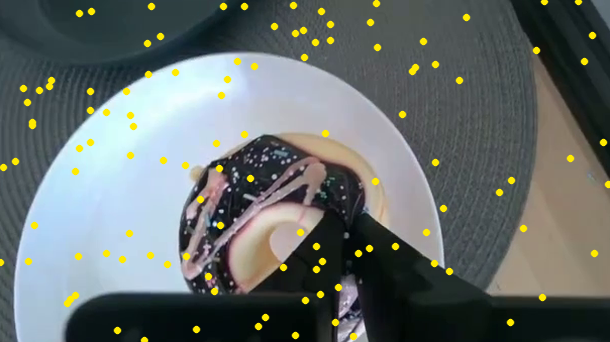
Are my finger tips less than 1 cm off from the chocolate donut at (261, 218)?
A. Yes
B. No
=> B. No
